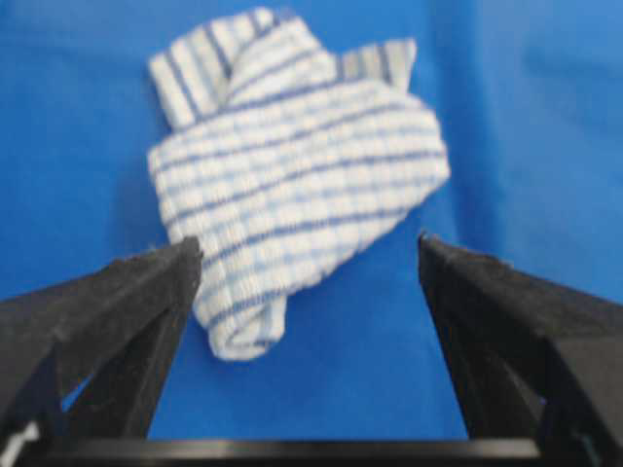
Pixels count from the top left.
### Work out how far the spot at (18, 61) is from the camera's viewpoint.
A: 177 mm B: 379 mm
B

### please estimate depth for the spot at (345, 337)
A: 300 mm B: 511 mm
A

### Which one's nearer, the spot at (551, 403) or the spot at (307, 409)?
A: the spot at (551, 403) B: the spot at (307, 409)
A

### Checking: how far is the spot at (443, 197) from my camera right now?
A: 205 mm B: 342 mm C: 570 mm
B

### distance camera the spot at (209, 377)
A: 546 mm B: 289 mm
B

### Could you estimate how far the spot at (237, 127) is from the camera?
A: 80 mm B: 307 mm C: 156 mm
B

